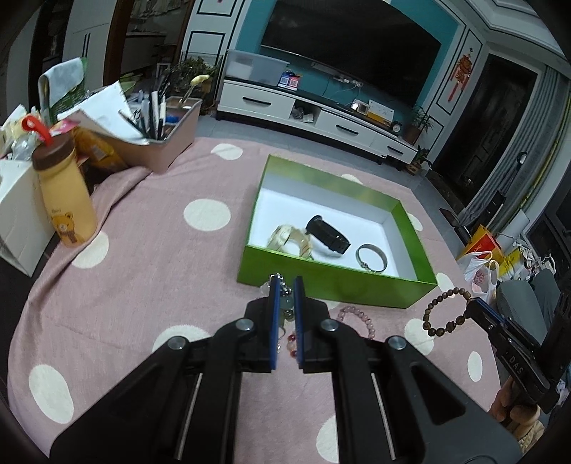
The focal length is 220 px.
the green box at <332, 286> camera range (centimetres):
25.0
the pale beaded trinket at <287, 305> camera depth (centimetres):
12.4
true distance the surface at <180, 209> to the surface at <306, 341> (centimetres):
29.5
